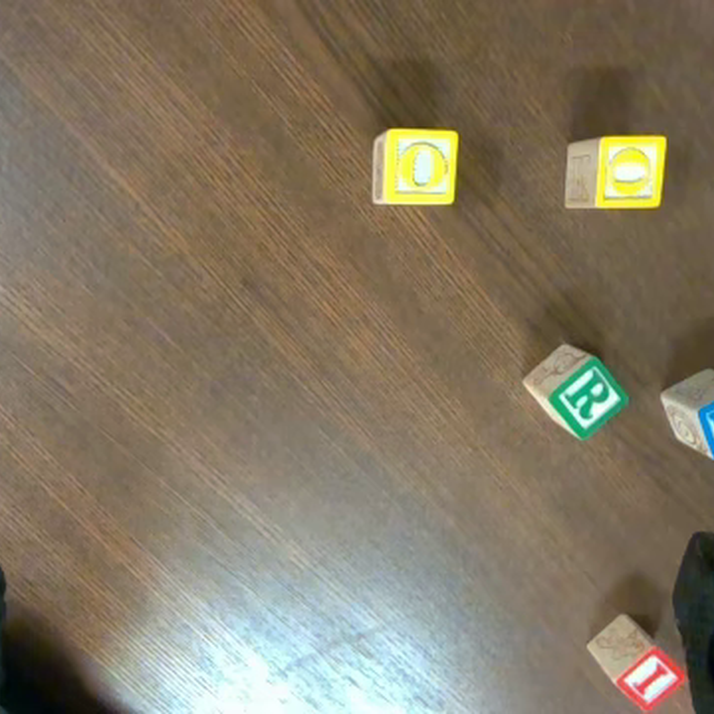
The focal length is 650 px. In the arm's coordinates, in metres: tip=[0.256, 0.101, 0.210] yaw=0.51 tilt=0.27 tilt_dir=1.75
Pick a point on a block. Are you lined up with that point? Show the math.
Block: at (413, 151)
Going straight down, the gripper lands at: (277, 336)
Error right in the image ≈ 0.056 m
Error up in the image ≈ 0.083 m
Image right, in the arm's axes = (cos(yaw), sin(yaw)) = (cos(0.51), sin(0.51)) = (0.873, 0.488)
Image up, in the arm's axes = (-sin(yaw), cos(yaw)) = (-0.488, 0.873)
Move = error right × image right + error up × image up = 0.056 × (0.873, 0.488) + 0.083 × (-0.488, 0.873) = (0.008, 0.100) m
Goal = tip + move = (0.256, 0.101) + (0.008, 0.100) = (0.264, 0.201) m
Distance to move = √(0.008² + 0.100²) = 0.100 m
Lined up (within 0.02 m)? 0.100 ≥ 0.02, so no
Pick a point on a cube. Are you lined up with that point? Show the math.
Cube: at (709, 403)
Going straight down, the gripper lands at: (277, 336)
Error right in the image ≈ 0.207 m
Error up in the image ≈ -0.030 m
Image right, in the arm's axes = (cos(yaw), sin(yaw)) = (cos(0.51), sin(0.51)) = (0.873, 0.488)
Image up, in the arm's axes = (-sin(yaw), cos(yaw)) = (-0.488, 0.873)
Move = error right × image right + error up × image up = 0.207 × (0.873, 0.488) + (-0.030) × (-0.488, 0.873) = (0.195, 0.075) m
Goal = tip + move = (0.256, 0.101) + (0.195, 0.075) = (0.451, 0.176) m
Distance to move = √(0.195² + 0.075²) = 0.209 m
Lined up (within 0.02 m)? 0.209 ≥ 0.02, so no
